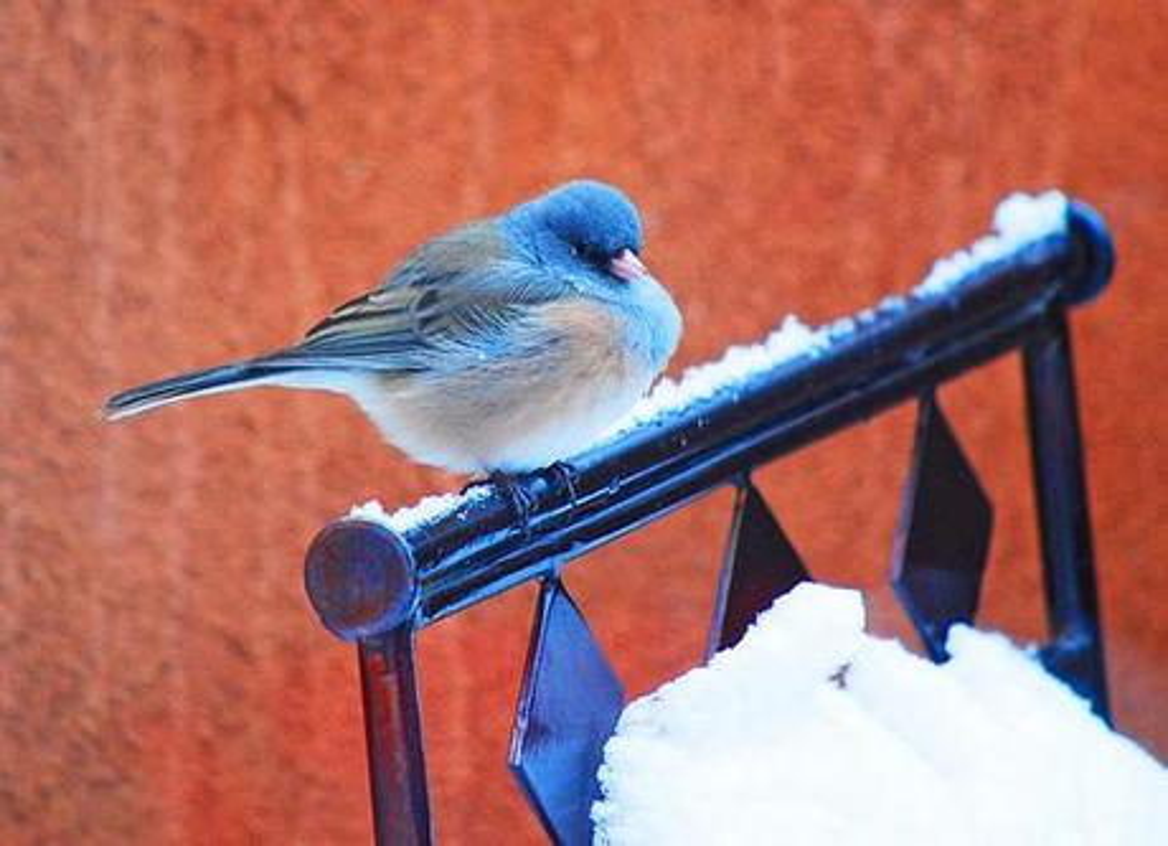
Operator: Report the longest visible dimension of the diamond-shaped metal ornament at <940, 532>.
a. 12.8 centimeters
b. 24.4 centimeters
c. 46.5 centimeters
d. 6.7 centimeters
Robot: d
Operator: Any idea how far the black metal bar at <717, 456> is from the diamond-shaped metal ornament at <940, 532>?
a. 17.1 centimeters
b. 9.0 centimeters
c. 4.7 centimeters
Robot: b
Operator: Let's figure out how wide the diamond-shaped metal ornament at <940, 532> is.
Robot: 2.4 centimeters
